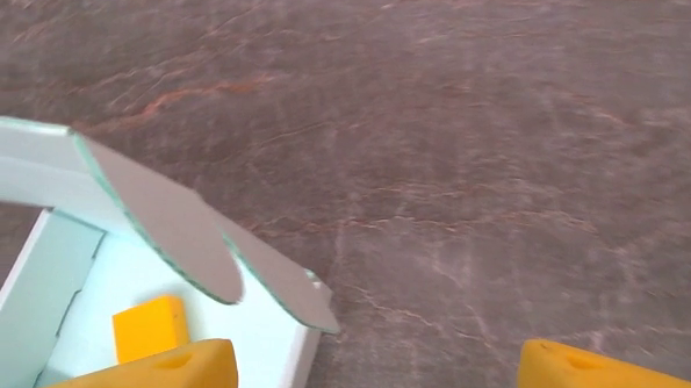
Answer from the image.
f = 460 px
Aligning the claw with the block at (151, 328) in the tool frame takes 12 cm to the left and 9 cm down.
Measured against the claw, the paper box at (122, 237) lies left.
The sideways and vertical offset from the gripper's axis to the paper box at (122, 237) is 15 cm to the left and 7 cm down.
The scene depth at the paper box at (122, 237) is 27 cm.
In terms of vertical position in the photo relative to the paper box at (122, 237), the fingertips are further down.
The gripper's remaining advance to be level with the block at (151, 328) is 11 cm.
